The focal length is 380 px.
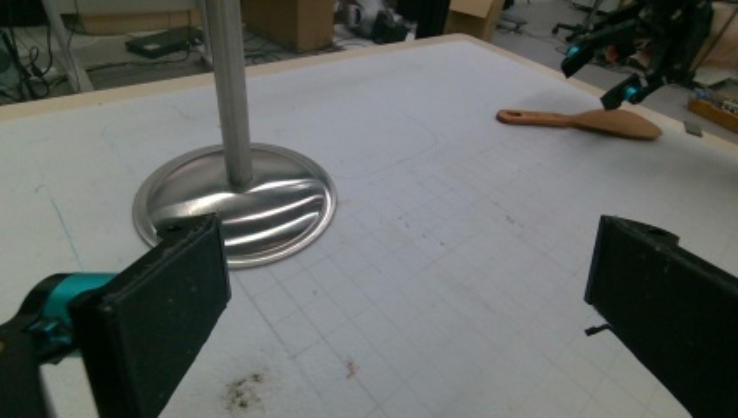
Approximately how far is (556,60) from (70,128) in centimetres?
324.8

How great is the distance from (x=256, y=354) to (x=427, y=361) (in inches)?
3.75

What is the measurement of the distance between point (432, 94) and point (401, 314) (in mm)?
344

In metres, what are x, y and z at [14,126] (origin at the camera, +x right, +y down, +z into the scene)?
(-0.311, -0.072, 0.329)

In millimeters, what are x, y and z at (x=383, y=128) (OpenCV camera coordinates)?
(16, -88, 413)

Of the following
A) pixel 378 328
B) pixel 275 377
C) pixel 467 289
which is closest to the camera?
pixel 275 377

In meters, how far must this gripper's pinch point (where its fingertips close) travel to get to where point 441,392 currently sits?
0.131

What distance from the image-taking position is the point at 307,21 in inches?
83.80

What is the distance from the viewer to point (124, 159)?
315mm

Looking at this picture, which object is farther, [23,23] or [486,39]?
[486,39]

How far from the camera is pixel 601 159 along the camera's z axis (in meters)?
0.426

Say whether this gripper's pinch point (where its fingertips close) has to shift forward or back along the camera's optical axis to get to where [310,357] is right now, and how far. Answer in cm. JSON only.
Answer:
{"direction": "forward", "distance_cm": 9.4}

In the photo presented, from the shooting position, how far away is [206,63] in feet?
6.329

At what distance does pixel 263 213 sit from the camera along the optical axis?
11.02 inches

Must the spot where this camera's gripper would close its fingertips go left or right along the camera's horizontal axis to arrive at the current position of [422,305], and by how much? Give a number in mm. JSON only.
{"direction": "right", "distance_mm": 24}

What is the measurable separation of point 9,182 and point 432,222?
12.62 inches

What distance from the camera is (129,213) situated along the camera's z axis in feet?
0.887

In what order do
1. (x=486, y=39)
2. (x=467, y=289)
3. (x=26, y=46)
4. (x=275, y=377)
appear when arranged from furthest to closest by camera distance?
(x=486, y=39)
(x=26, y=46)
(x=467, y=289)
(x=275, y=377)

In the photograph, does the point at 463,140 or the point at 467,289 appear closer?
the point at 467,289

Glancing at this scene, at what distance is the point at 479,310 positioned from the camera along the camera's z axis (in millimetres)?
246

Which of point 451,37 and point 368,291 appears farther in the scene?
point 451,37

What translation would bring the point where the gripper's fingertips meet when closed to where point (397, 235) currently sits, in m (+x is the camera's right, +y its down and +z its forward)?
(0.012, 0.013, 0.175)

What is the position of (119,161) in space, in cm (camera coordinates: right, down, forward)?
(-20.9, -4.0, 31.3)

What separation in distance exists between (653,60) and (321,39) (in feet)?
7.038

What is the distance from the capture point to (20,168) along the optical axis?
11.47 inches

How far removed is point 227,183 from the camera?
297mm

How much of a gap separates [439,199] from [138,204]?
0.236 meters
